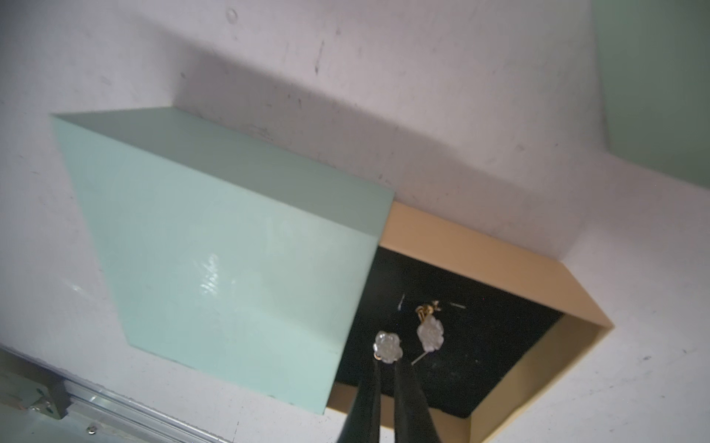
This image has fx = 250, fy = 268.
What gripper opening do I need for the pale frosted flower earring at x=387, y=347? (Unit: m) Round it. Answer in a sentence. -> The estimated width of the pale frosted flower earring at x=387, y=347 is 0.01 m.
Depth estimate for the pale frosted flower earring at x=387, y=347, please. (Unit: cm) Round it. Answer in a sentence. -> From the viewpoint of this photo, the pale frosted flower earring at x=387, y=347 is 11 cm away.
